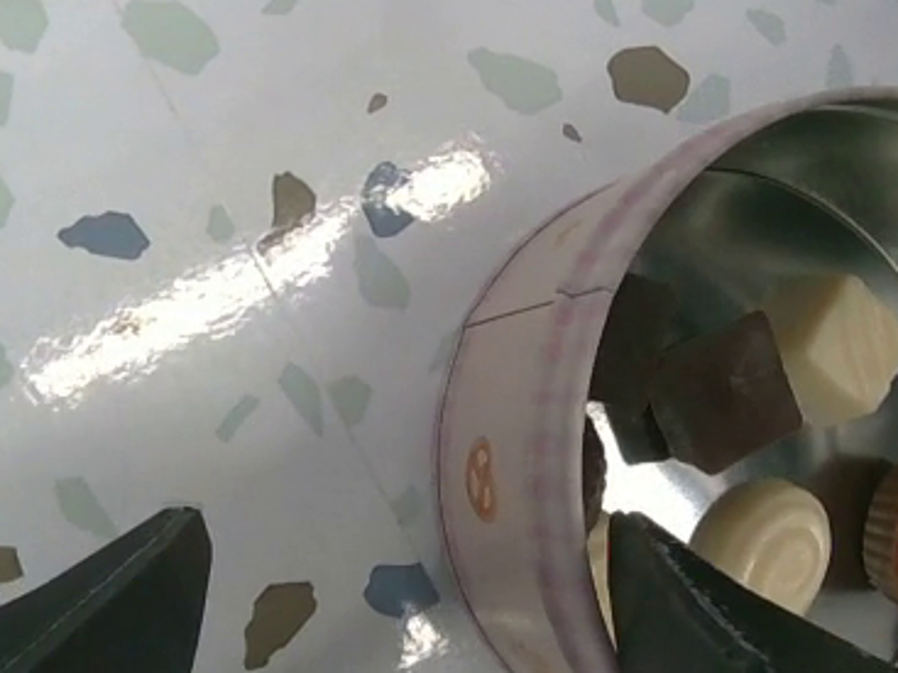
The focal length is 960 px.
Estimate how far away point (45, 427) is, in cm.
17.7
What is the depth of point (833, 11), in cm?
24.1
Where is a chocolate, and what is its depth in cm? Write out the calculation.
Pixel: (725, 402)
Edges: (659, 428), (782, 366)
Size in pixels = √((782 − 659)² + (428 − 366)²) = 138 px
True size ≈ 2.6 cm
Distance = focal length × true size ÷ size in pixels = 960 × 2.6 ÷ 138 = 18.1 cm
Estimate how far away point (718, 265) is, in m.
0.194
